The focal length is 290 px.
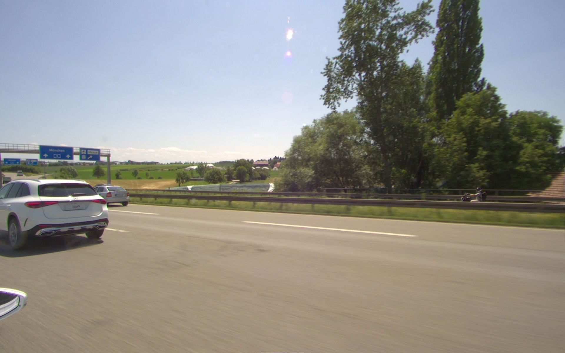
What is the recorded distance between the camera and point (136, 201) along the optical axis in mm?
20418

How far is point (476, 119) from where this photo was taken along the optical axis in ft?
96.7

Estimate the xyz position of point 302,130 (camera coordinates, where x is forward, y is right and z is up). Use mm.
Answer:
(43218, 2984, 7444)

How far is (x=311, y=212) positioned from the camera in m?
15.0

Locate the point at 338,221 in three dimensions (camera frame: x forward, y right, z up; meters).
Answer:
(12.11, 2.34, -1.59)

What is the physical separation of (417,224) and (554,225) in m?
4.45

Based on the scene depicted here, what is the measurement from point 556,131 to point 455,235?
137 feet

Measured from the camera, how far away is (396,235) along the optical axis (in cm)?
864

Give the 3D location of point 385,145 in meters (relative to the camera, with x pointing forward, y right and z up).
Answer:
(35.75, 12.70, 4.31)

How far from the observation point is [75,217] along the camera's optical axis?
600 cm

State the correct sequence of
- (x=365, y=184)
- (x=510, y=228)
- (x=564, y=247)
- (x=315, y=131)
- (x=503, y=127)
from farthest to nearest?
1. (x=315, y=131)
2. (x=365, y=184)
3. (x=503, y=127)
4. (x=510, y=228)
5. (x=564, y=247)

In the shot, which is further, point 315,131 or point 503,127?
point 315,131

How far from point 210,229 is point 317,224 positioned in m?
4.00

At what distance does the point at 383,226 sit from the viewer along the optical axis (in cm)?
1067

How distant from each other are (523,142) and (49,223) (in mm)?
37101

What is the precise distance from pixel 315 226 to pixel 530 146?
26.8 metres

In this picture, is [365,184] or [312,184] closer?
[312,184]

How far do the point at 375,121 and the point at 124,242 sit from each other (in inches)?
1528

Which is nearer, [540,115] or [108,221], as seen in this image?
[108,221]

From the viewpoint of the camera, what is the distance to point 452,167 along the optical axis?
97.2ft

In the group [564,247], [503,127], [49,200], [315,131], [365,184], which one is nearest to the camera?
[49,200]

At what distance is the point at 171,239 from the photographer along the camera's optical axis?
804cm

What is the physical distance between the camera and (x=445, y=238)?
820 centimetres
